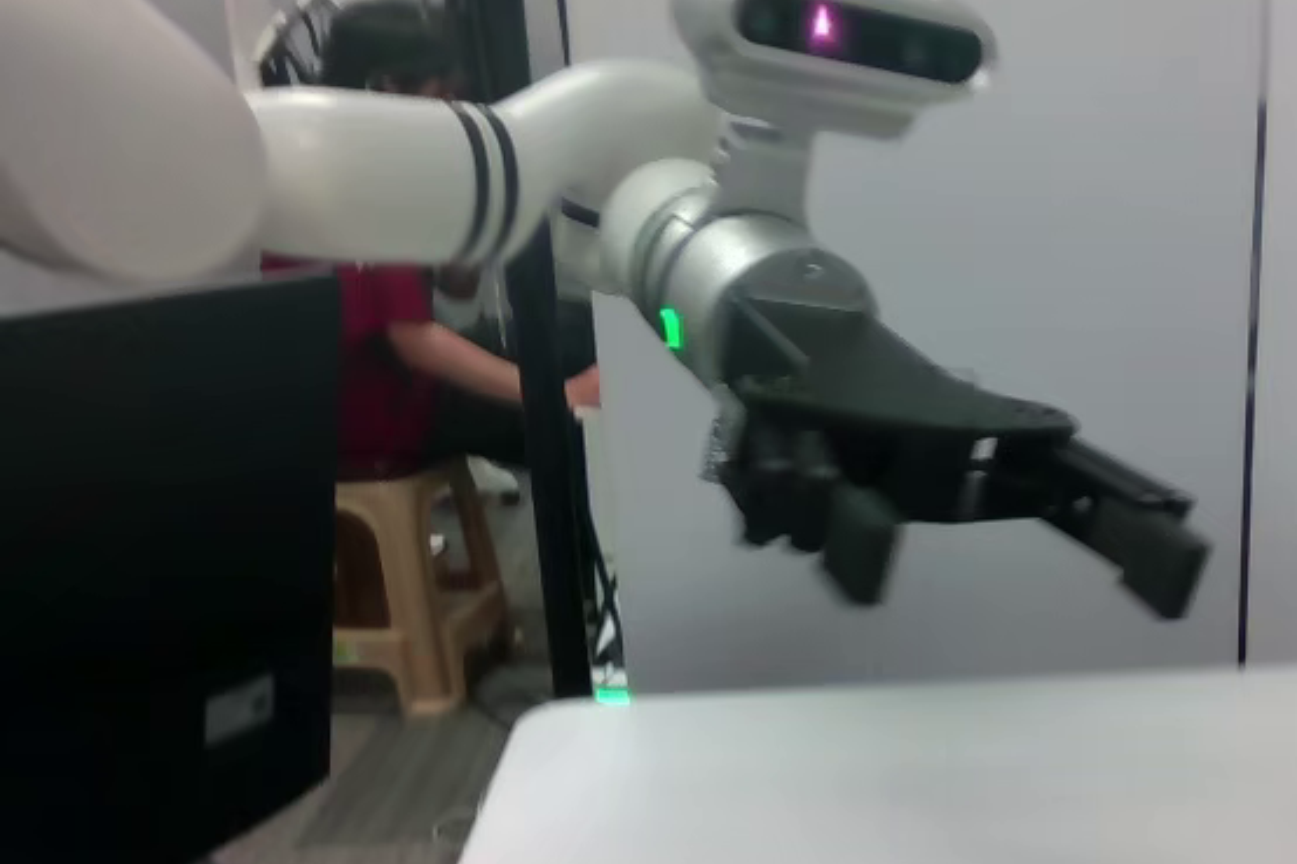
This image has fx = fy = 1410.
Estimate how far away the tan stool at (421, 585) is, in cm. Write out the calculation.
Physical size ≈ 40.8 cm
Edge pixels: (421, 474), (421, 712)
Size in the image = 712 - 474 = 238 px
Distance = focal length × physical size / size in the image = 1410 × 40.8 / 238 = 241.7 cm
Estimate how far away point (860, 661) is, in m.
0.874
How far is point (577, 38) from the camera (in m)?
0.764
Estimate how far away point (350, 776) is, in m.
2.222
